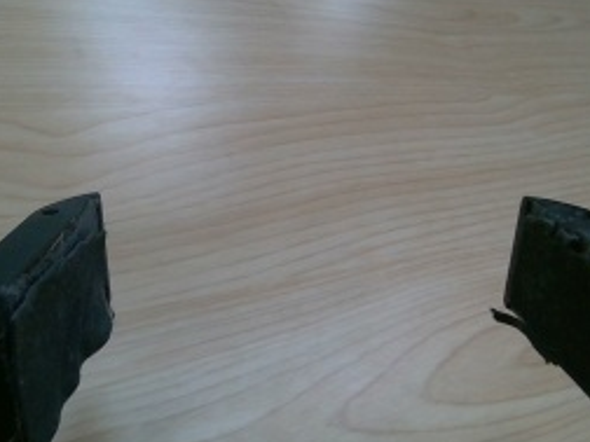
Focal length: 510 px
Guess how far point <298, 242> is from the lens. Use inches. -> In this image, the depth of point <298, 242> is roughly 6.6 inches.
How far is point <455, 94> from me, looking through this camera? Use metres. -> The depth of point <455, 94> is 0.270 metres.
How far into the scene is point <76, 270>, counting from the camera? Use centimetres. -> Point <76, 270> is at a depth of 8.0 centimetres.
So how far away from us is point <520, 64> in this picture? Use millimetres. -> The depth of point <520, 64> is 322 millimetres.
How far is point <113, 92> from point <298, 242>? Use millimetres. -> Between point <113, 92> and point <298, 242>, the distance is 93 millimetres.
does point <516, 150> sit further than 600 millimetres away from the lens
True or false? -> False
